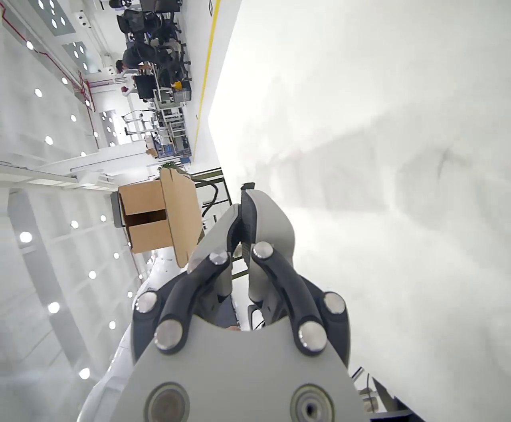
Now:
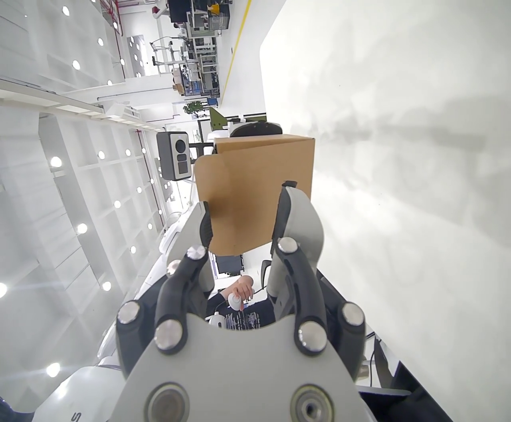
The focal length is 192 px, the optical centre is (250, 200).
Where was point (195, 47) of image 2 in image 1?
[164, 116]
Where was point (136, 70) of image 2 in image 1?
[110, 140]
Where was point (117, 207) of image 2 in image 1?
[93, 278]
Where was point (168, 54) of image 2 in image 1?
[139, 125]
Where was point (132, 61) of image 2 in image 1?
[105, 133]
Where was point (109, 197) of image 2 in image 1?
[83, 269]
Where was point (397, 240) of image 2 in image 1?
[323, 254]
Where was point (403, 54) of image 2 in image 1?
[285, 120]
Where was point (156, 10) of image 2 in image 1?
[125, 89]
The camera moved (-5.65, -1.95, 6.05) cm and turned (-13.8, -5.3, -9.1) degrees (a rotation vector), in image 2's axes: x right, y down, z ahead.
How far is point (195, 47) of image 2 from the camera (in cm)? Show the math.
Same point in image 1: (164, 116)
Lens distortion: too large to triangulate
Estimated depth ~ 371.1 cm
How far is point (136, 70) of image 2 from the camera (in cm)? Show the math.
Same point in image 1: (110, 140)
Lens distortion: too large to triangulate
Estimated depth ~ 490.5 cm
